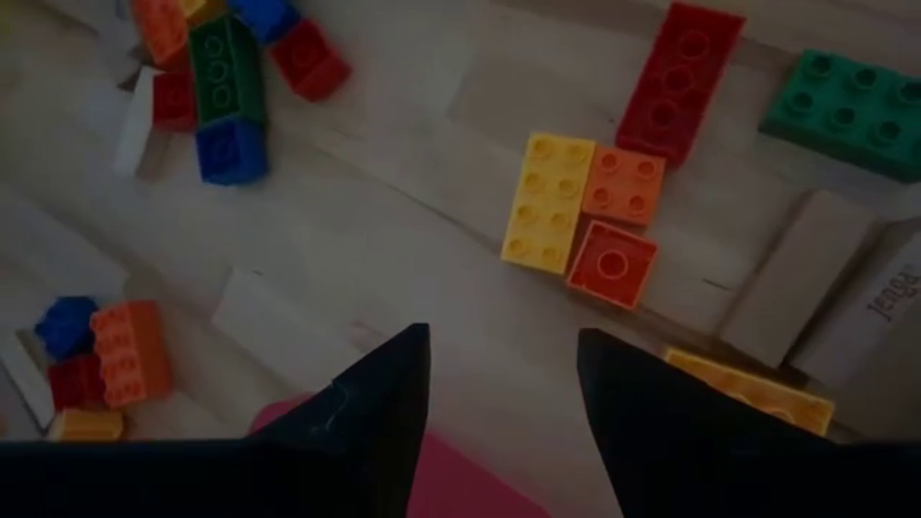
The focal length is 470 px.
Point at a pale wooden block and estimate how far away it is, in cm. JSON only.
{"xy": [826, 232], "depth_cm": 19.4}
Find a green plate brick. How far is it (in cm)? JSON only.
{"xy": [845, 108], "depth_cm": 18.8}
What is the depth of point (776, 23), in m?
0.21
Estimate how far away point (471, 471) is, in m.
0.25
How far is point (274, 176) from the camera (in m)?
0.29
